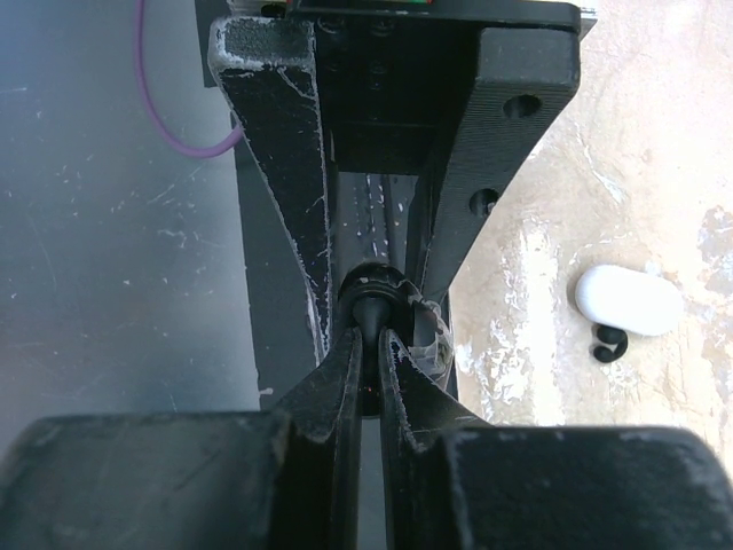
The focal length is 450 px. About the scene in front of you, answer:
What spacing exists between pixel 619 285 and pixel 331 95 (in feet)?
0.806

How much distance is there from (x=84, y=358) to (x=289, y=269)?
0.190 meters

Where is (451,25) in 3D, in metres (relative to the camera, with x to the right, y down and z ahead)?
(0.015, -0.052, 0.090)

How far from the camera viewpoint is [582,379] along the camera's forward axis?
1.048 feet

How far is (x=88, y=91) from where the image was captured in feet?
1.158

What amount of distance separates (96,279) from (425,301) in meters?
0.325

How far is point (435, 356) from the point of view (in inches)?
5.22

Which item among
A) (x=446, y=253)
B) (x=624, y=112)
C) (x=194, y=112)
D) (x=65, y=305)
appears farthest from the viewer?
(x=65, y=305)

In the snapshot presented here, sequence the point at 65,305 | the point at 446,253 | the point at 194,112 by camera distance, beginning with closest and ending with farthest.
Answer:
the point at 446,253 < the point at 194,112 < the point at 65,305

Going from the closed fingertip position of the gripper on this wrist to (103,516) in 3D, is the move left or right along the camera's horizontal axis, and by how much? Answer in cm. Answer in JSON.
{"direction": "left", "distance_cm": 1.7}

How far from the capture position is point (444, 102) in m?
0.119

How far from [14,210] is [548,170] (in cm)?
42.3

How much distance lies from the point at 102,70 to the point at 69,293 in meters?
0.180

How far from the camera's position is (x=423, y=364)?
13.1 cm

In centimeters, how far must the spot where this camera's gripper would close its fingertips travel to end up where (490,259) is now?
19.7

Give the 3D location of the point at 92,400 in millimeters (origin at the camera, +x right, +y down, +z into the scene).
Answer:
(-233, 97, 367)

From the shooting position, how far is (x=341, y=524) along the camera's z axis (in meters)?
0.067

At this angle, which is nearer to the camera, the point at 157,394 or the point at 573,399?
the point at 573,399

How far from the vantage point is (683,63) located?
0.982 ft

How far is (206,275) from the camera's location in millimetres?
347

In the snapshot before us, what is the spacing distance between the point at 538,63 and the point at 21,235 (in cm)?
42.9

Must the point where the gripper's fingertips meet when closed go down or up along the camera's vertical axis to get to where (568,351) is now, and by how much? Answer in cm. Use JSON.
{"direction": "down", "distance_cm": 3.1}

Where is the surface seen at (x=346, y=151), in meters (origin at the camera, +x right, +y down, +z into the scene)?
(-0.010, -0.045, 0.155)

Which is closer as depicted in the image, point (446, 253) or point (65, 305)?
point (446, 253)

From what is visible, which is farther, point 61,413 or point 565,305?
point 61,413

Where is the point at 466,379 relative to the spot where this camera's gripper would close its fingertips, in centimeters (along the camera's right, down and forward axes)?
(6.8, 5.4, 18.2)

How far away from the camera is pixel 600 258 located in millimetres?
313
